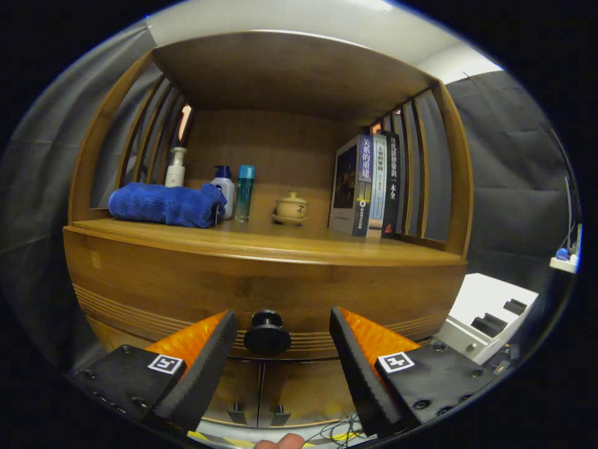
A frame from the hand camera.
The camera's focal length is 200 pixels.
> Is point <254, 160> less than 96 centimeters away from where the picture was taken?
Yep
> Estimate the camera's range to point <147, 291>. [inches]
5.9 inches
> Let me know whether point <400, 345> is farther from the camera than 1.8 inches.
Yep
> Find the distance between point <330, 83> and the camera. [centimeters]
35.2 centimeters
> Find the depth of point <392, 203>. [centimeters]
38.8 centimeters
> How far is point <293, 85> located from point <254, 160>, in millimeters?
266 millimeters
